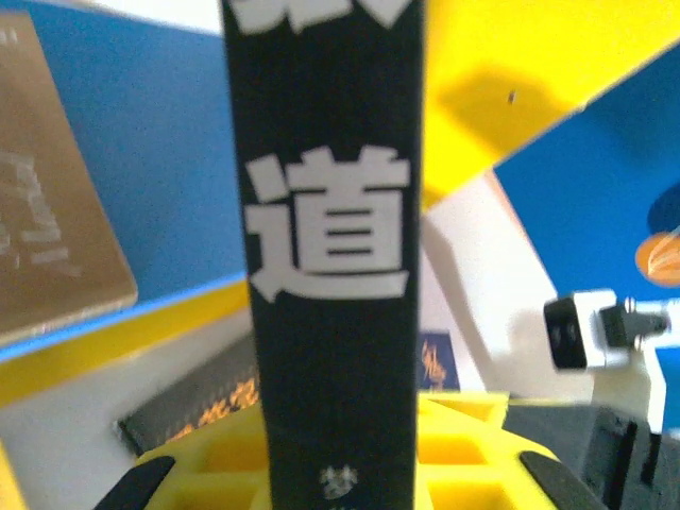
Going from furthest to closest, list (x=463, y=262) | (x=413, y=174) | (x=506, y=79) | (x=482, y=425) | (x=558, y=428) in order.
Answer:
(x=463, y=262), (x=506, y=79), (x=558, y=428), (x=482, y=425), (x=413, y=174)

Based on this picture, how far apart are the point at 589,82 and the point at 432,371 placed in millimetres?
345

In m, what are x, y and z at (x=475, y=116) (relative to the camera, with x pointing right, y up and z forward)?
(0.114, 0.117, 0.352)

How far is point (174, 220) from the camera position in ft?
0.77

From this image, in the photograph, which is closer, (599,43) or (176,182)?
(176,182)

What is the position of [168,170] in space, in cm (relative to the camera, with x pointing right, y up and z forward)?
(-10.2, 5.0, 24.6)

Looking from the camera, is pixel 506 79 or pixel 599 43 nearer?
pixel 599 43

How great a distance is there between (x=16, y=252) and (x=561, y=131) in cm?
61.7

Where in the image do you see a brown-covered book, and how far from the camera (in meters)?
[53, 234], 0.181 meters

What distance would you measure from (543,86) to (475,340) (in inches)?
17.47

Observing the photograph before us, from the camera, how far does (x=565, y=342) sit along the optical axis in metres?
0.23

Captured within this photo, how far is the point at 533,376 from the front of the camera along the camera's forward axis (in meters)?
0.62

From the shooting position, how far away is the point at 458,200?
683 mm

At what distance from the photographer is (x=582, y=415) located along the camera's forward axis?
0.522 feet

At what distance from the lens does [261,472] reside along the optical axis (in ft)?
0.20

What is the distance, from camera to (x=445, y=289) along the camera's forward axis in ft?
2.31

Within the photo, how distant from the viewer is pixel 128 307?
196 millimetres

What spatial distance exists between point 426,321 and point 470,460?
0.52 metres
